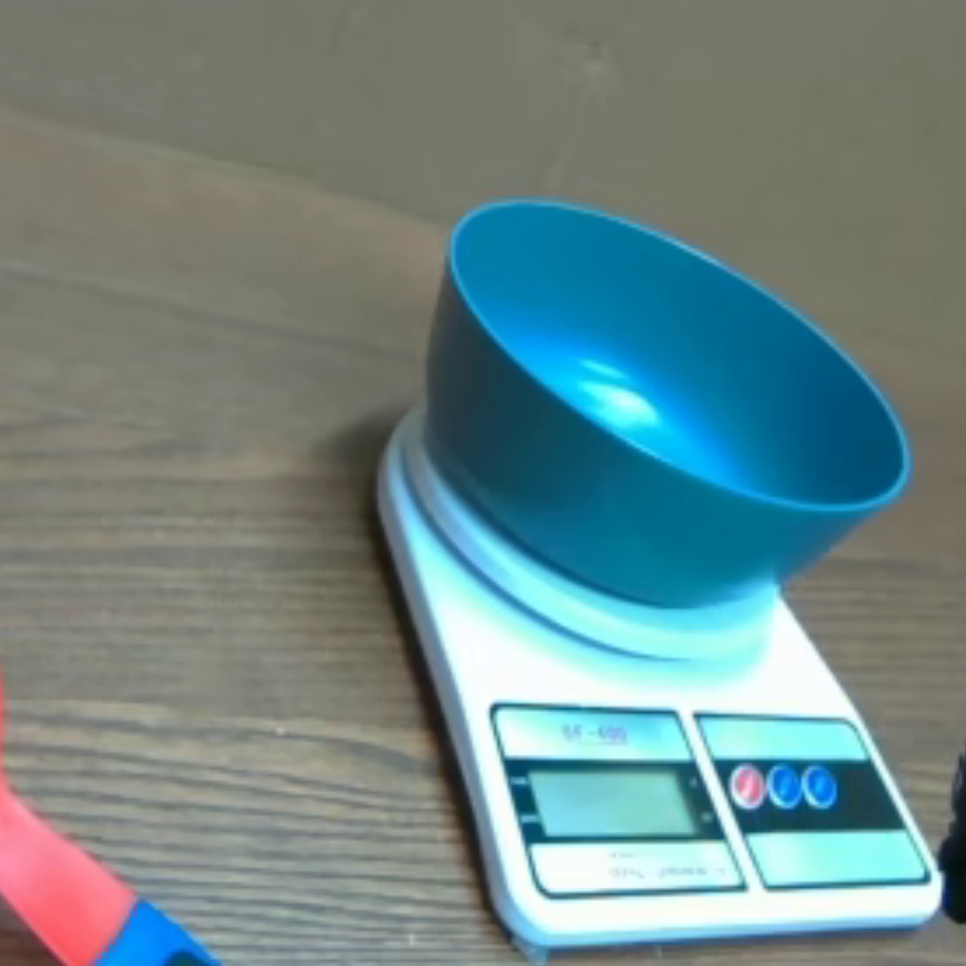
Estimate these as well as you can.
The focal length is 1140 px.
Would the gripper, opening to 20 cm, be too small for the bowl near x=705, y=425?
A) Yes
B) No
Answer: B
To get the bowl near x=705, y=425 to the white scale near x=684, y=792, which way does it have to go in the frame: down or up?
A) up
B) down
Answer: B
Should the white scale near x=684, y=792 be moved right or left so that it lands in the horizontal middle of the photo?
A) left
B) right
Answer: A
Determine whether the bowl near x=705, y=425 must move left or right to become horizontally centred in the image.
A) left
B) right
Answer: A
